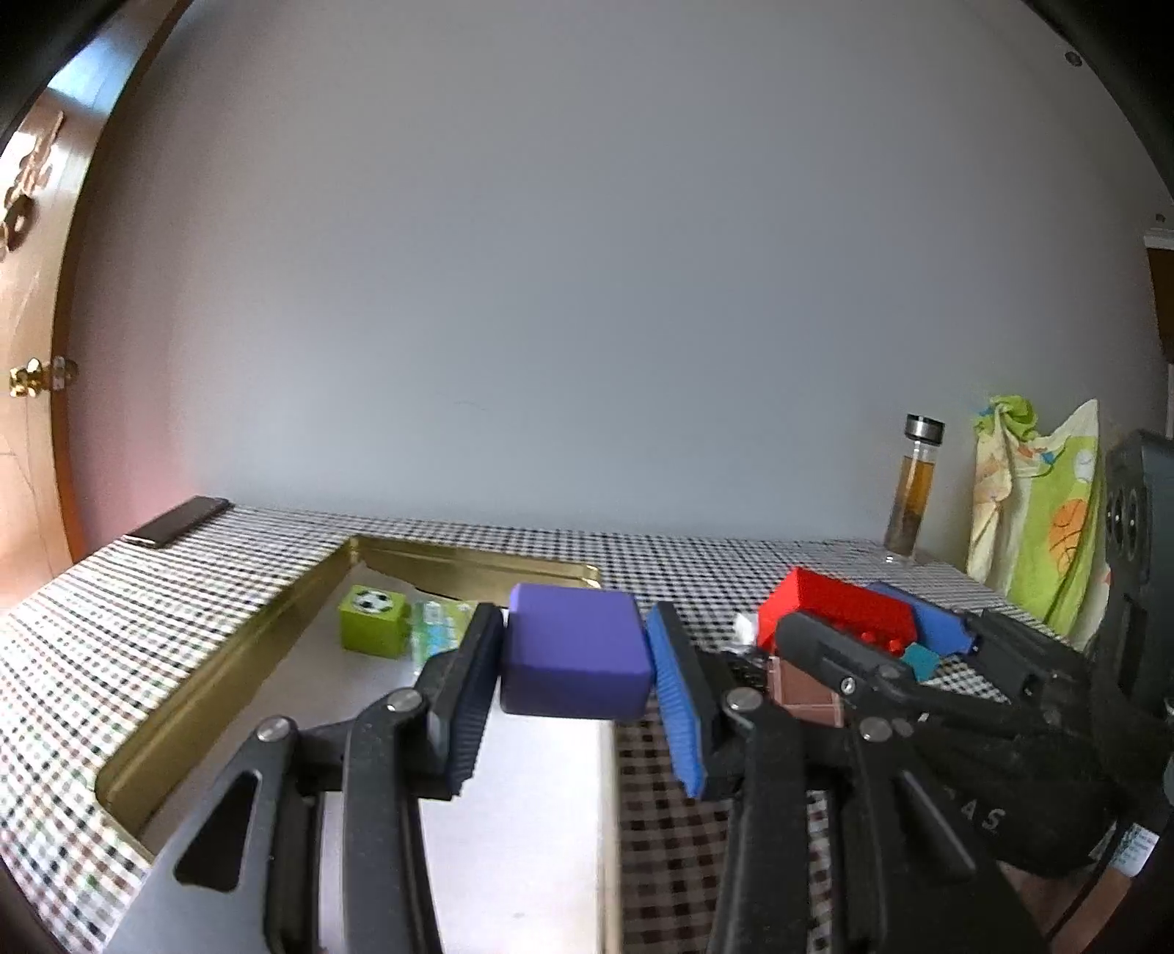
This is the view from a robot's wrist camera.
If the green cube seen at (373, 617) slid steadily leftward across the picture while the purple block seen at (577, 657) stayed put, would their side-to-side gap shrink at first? no
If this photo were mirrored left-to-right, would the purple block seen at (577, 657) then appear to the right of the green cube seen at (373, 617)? no
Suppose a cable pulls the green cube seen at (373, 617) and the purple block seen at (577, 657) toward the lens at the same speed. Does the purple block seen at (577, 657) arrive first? yes
